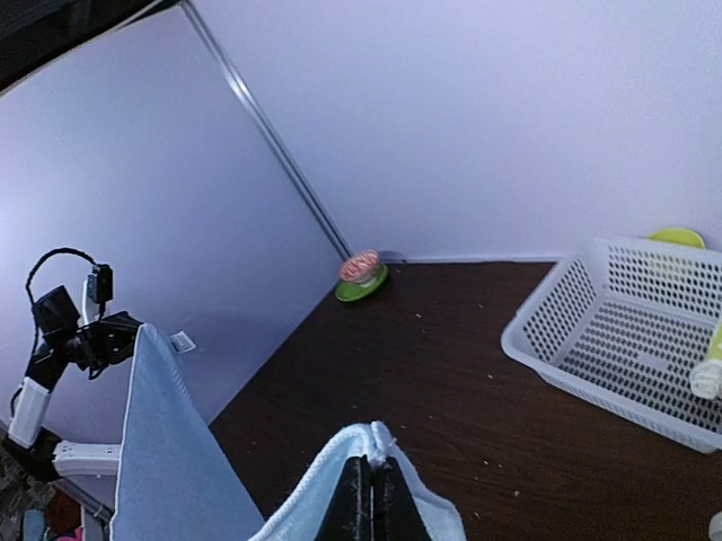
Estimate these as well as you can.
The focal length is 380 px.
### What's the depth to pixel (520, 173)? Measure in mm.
659 millimetres.

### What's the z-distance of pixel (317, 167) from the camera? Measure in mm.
1014 millimetres.

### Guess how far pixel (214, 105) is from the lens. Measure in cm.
90.2 centimetres.

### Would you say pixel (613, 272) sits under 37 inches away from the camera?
Yes.

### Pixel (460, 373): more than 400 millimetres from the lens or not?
Yes.

